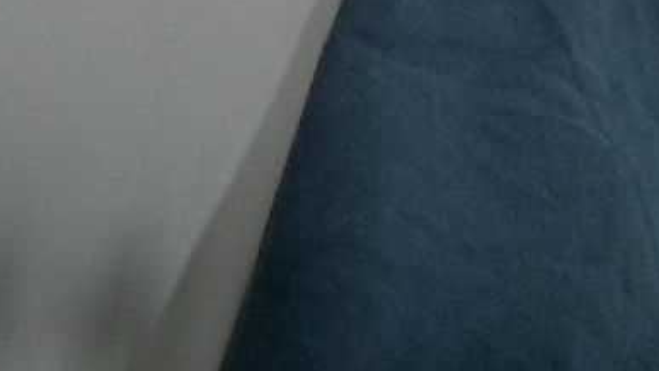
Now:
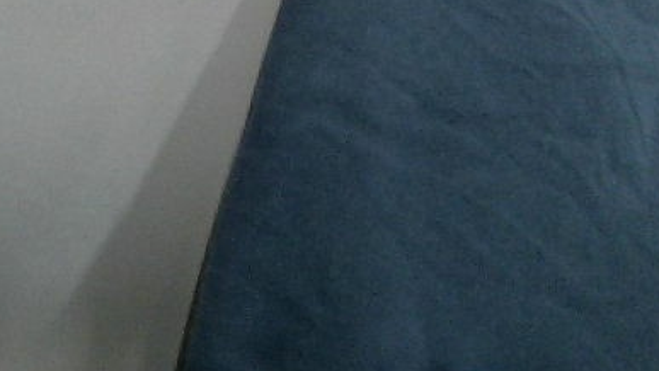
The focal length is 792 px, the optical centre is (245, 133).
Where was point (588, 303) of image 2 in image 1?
out of view
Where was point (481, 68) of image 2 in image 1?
[499, 205]
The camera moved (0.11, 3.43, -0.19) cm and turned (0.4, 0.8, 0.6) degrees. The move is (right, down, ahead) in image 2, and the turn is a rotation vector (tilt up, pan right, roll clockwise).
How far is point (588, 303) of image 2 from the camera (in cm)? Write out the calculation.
In image 1: out of view, so can't triangulate
Estimated depth ≈ 19.3 cm
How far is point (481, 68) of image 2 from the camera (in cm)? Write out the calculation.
In image 1: (499, 205)
Lens distortion: small
With the camera's turn undone = (499, 205) rotated by (-0.4, -0.8, -0.6) degrees = (488, 208)
Disparity in y = 208 - 68 = 140 px
Pixels from centre = 208 - 133 = 75 px
Depth = (focal length × move down - pixels from centre × move ahead) / disparity = (792 × 3.43 - 75 × (-0.19)) / 140 = (2716.56 - (-14.25)) / 140 = 2730.81 / 140 = 19.5 cm
